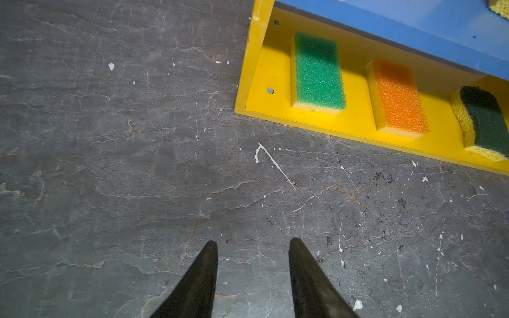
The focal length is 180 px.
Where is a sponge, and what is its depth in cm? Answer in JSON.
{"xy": [317, 80], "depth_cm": 23.6}
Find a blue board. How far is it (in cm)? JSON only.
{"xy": [455, 30], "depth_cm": 12.8}
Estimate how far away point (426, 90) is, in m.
0.314
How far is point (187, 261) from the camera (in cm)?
17.0
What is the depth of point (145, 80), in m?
0.222
